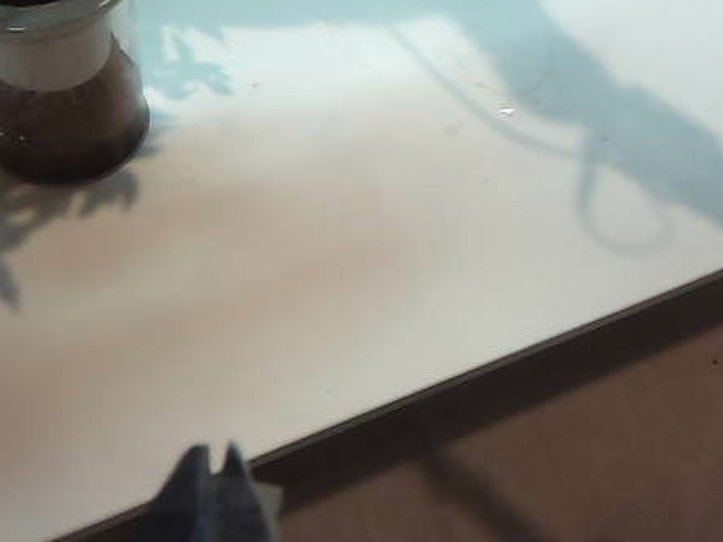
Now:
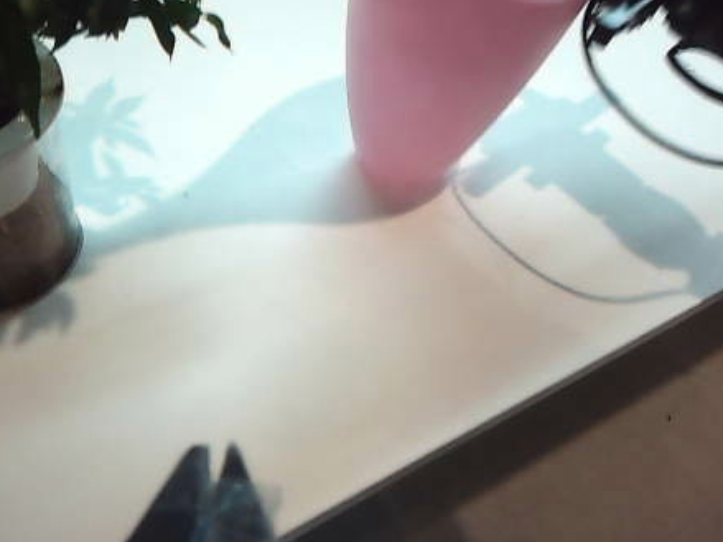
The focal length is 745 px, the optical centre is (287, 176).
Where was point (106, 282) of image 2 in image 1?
[170, 166]
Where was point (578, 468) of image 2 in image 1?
[614, 401]
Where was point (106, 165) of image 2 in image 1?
[176, 48]
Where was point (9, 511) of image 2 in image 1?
[66, 375]
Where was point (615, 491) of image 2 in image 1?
[649, 427]
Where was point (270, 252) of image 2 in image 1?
[337, 151]
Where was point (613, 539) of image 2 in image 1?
[641, 472]
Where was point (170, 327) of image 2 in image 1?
[231, 215]
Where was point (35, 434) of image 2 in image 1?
[94, 305]
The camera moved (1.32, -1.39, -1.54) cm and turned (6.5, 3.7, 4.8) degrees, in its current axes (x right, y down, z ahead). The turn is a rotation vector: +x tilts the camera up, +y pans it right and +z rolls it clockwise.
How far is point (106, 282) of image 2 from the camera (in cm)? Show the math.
Same point in image 1: (170, 166)
Lens distortion: small
With the camera's turn undone = (170, 166) rotated by (-6.5, -3.7, -4.8) degrees = (122, 263)
Parallax in y = 263 - 282 = -19 px
Pixels from centre = 263 - 176 = 87 px
Depth = (focal length × move down - pixels from centre × move ahead) / parallax = (745 × (-1.39) - 87 × (-1.54)) / (-19) = (-1035.55 - (-133.98)) / (-19) = -901.57 / (-19) = 47.5 cm
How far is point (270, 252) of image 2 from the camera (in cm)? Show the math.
Same point in image 1: (337, 151)
Lens distortion: small
With the camera's turn undone = (337, 151) rotated by (-6.5, -3.7, -4.8) degrees = (290, 233)
Parallax in x = 290 - 270 = 20 px
Pixels from centre = 290 - 287 = 3 px
Depth = (focal length × move right - pixels from centre × move ahead) / parallax = (745 × 1.32 - 3 × (-1.54)) / 20 = (983.4 - (-4.62)) / 20 = 988.02 / 20 = 49.4 cm
